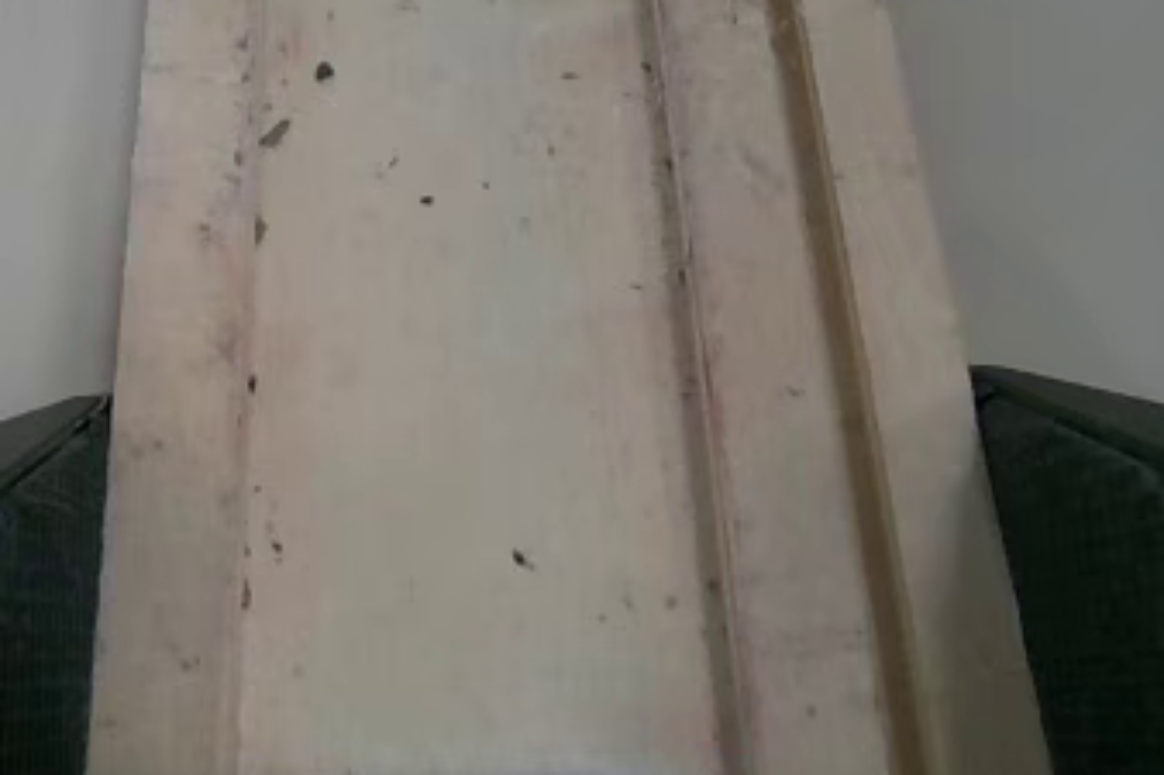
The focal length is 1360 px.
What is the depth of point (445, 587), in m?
0.094
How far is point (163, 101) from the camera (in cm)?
11.0
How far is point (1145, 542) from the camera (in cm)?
7.6
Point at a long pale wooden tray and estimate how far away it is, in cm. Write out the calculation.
Pixel: (545, 449)
Opposite edges: (115, 428), (972, 428)
Apparent size = 972 − 115 = 857 px
Actual size ≈ 6.1 cm
Distance from the camera = focal length × actual size / apparent size = 1360 × 6.1 / 857 = 9.7 cm
